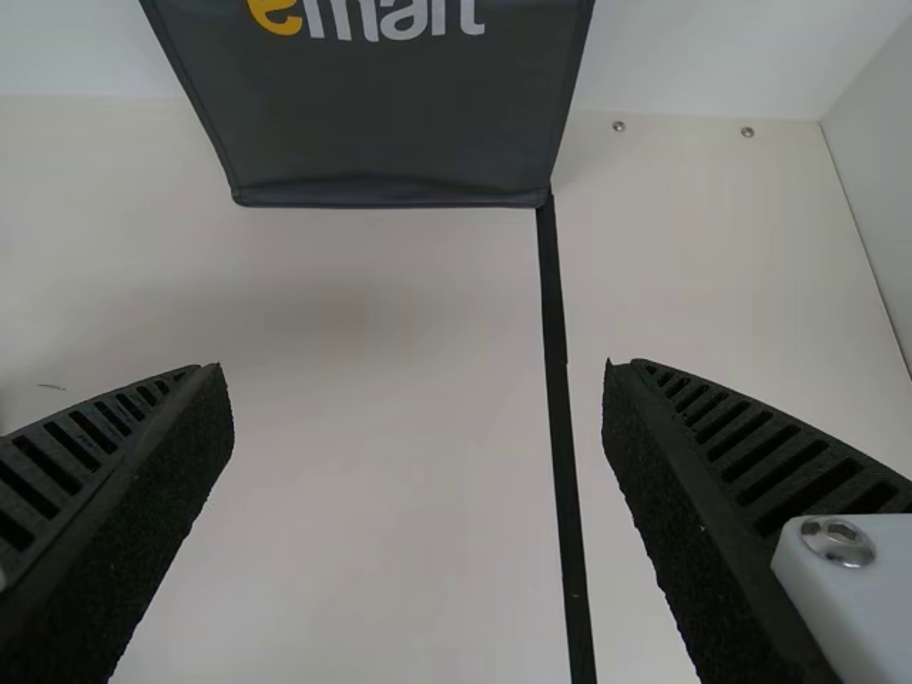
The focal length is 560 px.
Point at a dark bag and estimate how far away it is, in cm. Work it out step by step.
Pixel: (334, 103)
Endpoints: (193, 103), (569, 103)
Apparent size = 569 - 193 = 376 px
Real size ≈ 28.9 cm
Distance from the camera = focal length · real size / apparent size = 560 · 28.9 / 376 = 43.0 cm
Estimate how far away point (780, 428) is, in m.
0.084
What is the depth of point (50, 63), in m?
0.544
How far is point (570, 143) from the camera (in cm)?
57.6
